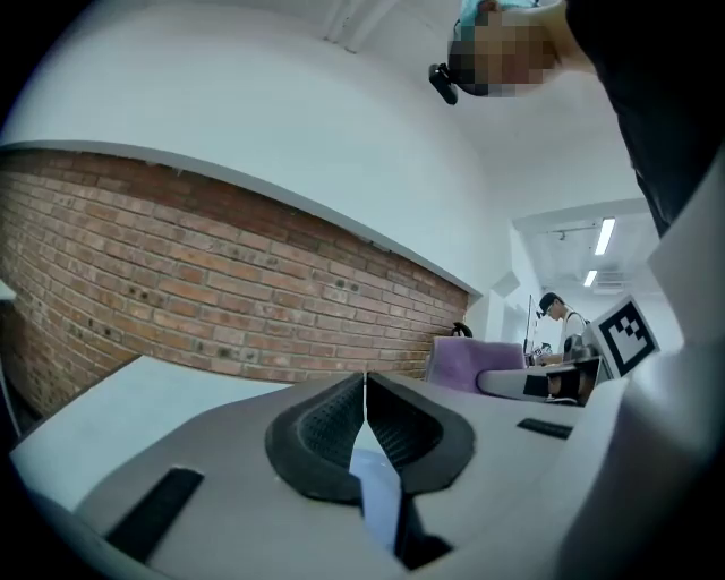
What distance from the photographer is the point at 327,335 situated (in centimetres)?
69.2

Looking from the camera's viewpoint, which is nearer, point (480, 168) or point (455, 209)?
point (455, 209)

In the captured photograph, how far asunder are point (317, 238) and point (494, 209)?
1.679 meters

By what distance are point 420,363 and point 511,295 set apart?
158.3 cm

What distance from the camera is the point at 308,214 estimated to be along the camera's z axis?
65.4 cm

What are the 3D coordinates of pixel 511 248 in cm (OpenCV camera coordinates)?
(120.1, -32.6, 112.1)

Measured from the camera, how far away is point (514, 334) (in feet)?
5.830

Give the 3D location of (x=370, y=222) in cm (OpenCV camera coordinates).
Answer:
(2.8, -26.1, 64.9)

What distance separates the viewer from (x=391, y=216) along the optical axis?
0.708 meters

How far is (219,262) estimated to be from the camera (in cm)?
48.1

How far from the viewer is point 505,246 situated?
3.815 ft

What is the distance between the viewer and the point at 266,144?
0.428 m

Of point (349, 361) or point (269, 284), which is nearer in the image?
point (269, 284)

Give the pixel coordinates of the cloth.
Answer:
[467,366]

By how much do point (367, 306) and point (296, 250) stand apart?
401 mm

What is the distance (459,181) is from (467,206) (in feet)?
0.679

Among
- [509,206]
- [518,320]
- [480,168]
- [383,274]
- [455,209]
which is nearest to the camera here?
[383,274]

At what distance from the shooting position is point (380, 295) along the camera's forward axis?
0.843m
